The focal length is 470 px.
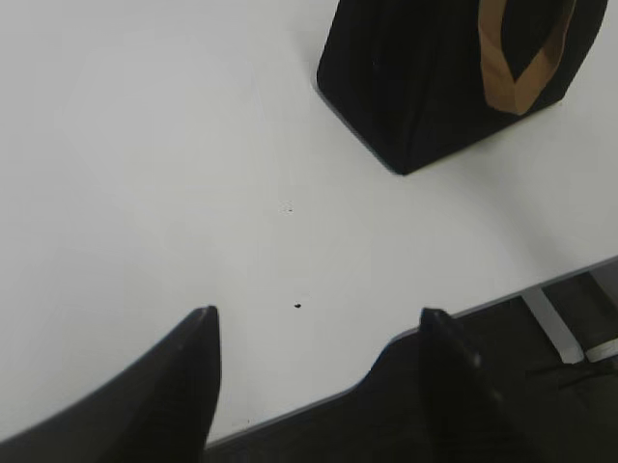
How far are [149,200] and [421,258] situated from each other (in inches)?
8.42

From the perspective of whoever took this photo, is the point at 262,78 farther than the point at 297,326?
Yes

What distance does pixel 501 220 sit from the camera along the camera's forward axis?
0.408m

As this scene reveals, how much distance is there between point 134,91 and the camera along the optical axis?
1.426 ft

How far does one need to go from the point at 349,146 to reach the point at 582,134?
9.89 inches

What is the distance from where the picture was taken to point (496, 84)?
0.370 m

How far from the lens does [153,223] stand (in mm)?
351

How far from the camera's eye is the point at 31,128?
0.391 meters

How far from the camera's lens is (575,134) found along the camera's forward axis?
48.8 centimetres

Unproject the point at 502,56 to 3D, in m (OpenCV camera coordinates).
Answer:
(0.140, -0.119, 0.351)

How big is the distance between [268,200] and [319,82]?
147 millimetres

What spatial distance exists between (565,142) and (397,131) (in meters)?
0.204

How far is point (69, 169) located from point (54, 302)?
0.116 m

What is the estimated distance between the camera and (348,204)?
38.9 centimetres

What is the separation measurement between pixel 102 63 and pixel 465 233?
1.203 feet

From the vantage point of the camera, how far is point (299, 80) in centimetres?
47.5

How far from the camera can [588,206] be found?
432 millimetres

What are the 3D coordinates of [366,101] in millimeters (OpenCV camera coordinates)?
(47, -100, 408)

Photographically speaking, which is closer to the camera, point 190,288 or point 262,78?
point 190,288

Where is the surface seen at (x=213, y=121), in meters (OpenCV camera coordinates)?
(-0.088, -0.087, 0.426)
